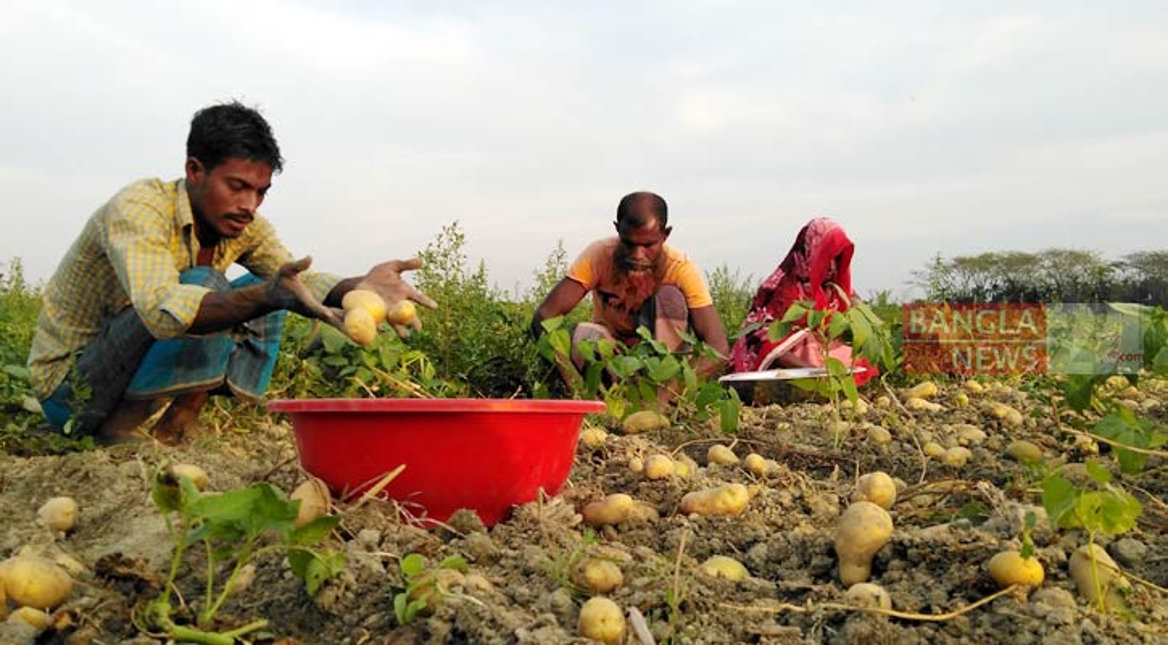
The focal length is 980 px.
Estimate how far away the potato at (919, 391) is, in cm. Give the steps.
Opposite edges: (905, 397), (937, 385)
True size: about 15.3 cm
Size in the image = sqrt((937 - 905)^2 + (397 - 385)^2) = 34 px
Distance = focal length * true size / size in the image = 980 * 15.3 / 34 = 441.0 cm
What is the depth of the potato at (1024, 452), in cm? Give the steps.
Opposite edges: (1006, 449), (1043, 456)
True size: about 11.8 cm
Size in the image = sqrt((1043 - 1006)^2 + (456 - 449)^2) = 38 px
Distance = focal length * true size / size in the image = 980 * 11.8 / 38 = 304.3 cm
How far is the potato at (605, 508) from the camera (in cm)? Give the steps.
Opposite edges: (583, 520), (634, 501)
True size: about 13.0 cm
Size in the image = sqrt((634 - 583)^2 + (520 - 501)^2) = 54 px
Distance = focal length * true size / size in the image = 980 * 13.0 / 54 = 235.9 cm
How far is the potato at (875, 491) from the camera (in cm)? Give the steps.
Opposite edges: (855, 483), (897, 494)
True size: about 10.3 cm
Size in the image = sqrt((897 - 855)^2 + (494 - 483)^2) = 43 px
Distance = focal length * true size / size in the image = 980 * 10.3 / 43 = 234.7 cm
